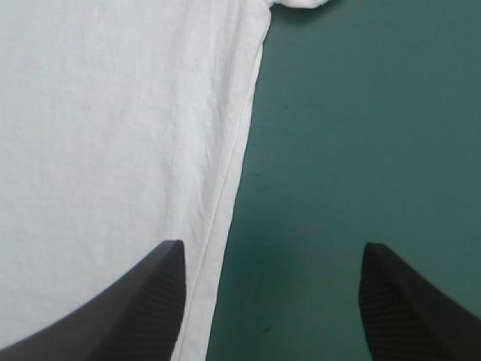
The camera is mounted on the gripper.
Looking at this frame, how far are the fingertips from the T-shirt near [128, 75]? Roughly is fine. ~22 cm
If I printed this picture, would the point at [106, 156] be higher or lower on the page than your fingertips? higher
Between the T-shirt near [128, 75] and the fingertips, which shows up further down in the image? the fingertips
